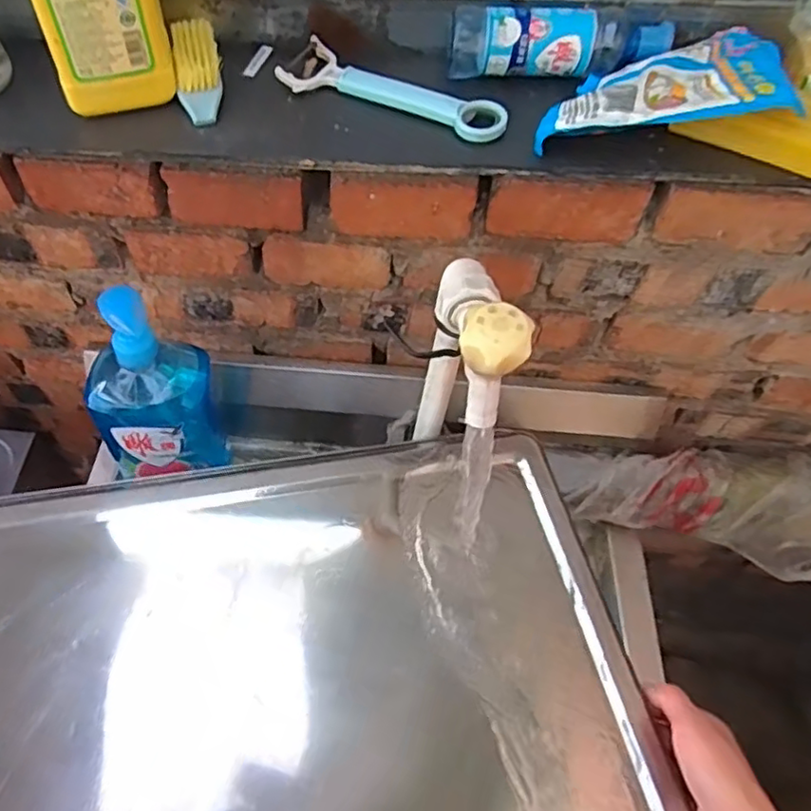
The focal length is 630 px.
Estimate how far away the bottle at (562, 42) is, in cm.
50.4
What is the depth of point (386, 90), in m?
0.499
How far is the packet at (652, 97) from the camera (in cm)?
47.1
